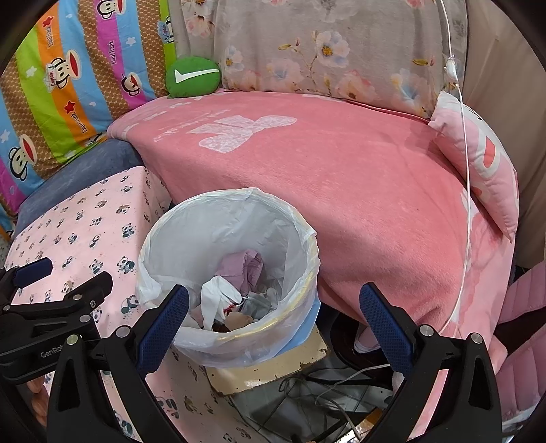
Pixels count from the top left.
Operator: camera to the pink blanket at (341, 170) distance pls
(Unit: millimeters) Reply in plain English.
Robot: The z-distance from the camera to the pink blanket at (341, 170) is 344mm.
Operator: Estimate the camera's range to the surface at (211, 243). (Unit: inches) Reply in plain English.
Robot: From where the picture was taken, the surface at (211, 243) is about 16in away.
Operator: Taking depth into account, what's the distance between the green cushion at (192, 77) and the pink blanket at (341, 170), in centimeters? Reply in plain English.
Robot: Measured point to point, the green cushion at (192, 77) and the pink blanket at (341, 170) are 115cm apart.
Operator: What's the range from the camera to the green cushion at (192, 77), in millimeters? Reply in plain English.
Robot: The green cushion at (192, 77) appears at a camera distance of 933mm.
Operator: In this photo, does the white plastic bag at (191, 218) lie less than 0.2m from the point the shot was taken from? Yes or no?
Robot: no
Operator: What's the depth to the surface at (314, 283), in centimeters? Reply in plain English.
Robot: Seen from the camera, the surface at (314, 283) lies at a depth of 23cm.
